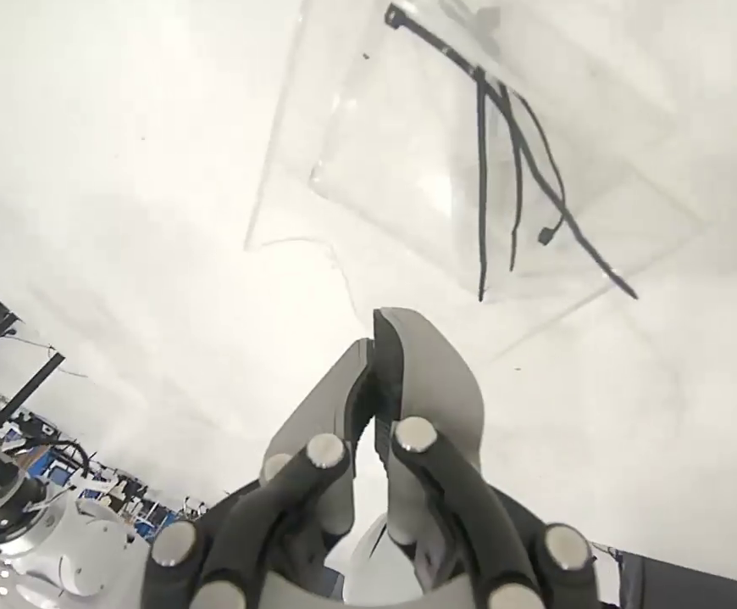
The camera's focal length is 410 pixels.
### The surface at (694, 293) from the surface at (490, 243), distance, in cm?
6.7 centimetres

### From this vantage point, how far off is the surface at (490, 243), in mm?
147 millimetres

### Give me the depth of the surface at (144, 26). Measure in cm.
13.4 centimetres

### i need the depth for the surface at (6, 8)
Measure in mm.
146 millimetres

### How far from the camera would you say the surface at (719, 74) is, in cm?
9.2 centimetres

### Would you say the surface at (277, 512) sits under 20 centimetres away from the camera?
Yes

